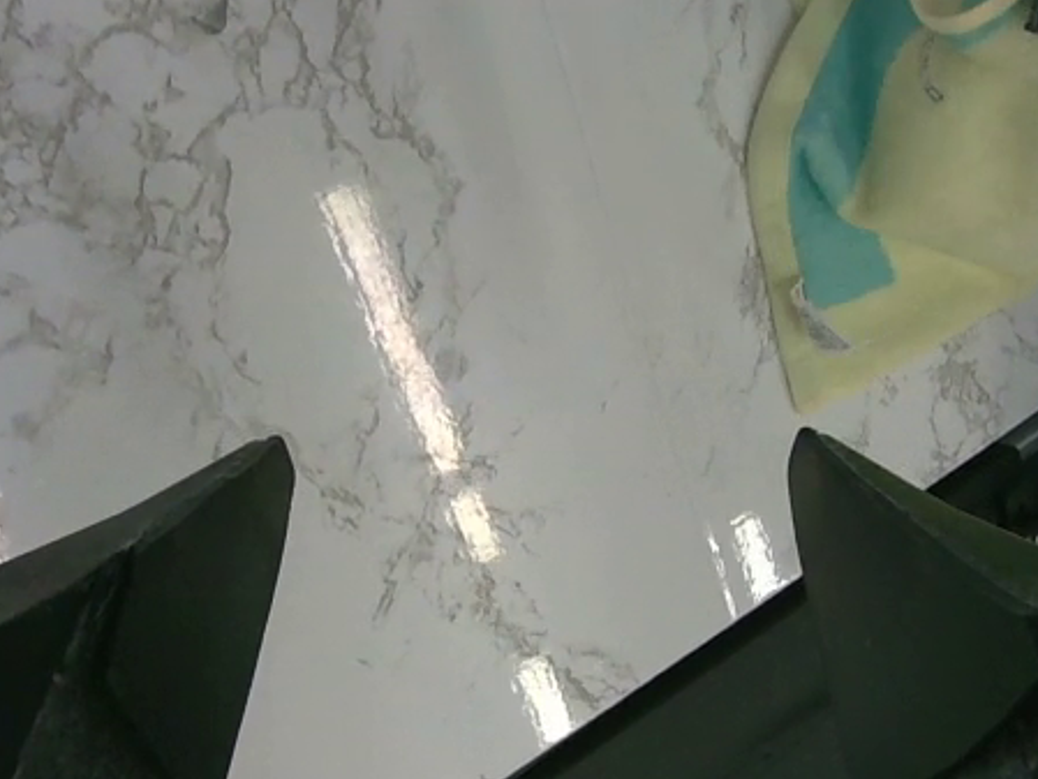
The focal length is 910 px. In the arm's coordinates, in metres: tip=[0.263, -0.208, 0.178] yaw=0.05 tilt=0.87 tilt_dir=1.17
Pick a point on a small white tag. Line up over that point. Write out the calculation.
Small white tag: at (817, 327)
Where the gripper would land: (303, 347)
Error right in the image ≈ 0.227 m
Error up in the image ≈ -0.004 m
Image right, in the arm's axes = (cos(yaw), sin(yaw)) = (cos(0.05), sin(0.05)) = (0.999, 0.050)
Image up, in the arm's axes = (-sin(yaw), cos(yaw)) = (-0.050, 0.999)
Move = error right × image right + error up × image up = 0.227 × (0.999, 0.050) + (-0.004) × (-0.050, 0.999) = (0.227, 0.007) m
Target = tip + move = (0.263, -0.208) + (0.227, 0.007) = (0.490, -0.201) m
Length of the move = √(0.227² + 0.007²) = 0.227 m
Lined up before moving (within 0.02 m)? 0.227 ≥ 0.02, so no
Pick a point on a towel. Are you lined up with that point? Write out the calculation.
Towel: at (935, 144)
Where the gripper would land: (303, 347)
Error right in the image ≈ 0.226 m
Error up in the image ≈ 0.070 m
Image right, in the arm's axes = (cos(yaw), sin(yaw)) = (cos(0.05), sin(0.05)) = (0.999, 0.050)
Image up, in the arm's axes = (-sin(yaw), cos(yaw)) = (-0.050, 0.999)
Move = error right × image right + error up × image up = 0.226 × (0.999, 0.050) + 0.070 × (-0.050, 0.999) = (0.222, 0.081) m
Target = tip + move = (0.263, -0.208) + (0.222, 0.081) = (0.485, -0.127) m
Length of the move = √(0.222² + 0.081²) = 0.236 m
Lined up (within 0.02 m)? 0.236 ≥ 0.02, so no
